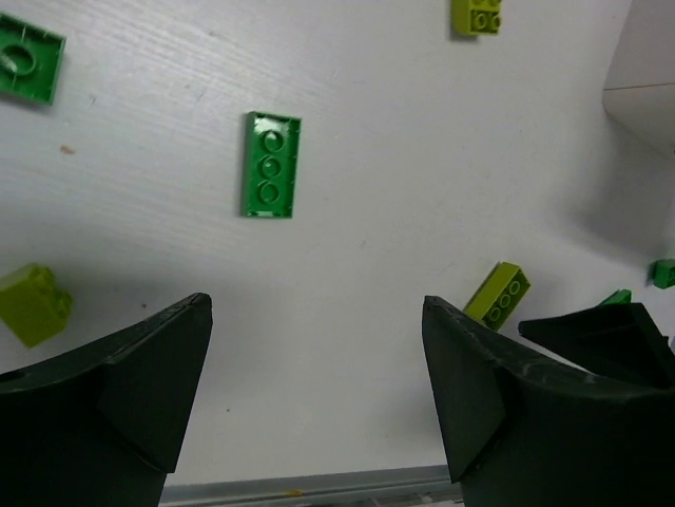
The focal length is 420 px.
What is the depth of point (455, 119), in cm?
33.4
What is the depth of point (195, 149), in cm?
24.5
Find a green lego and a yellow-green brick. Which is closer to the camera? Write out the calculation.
Green lego: pixel (32, 52), depth ~ 18.2 cm
Yellow-green brick: pixel (504, 287), depth ~ 38.0 cm
Compare the depths: 18.2 < 38.0
Answer: green lego
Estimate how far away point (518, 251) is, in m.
0.414
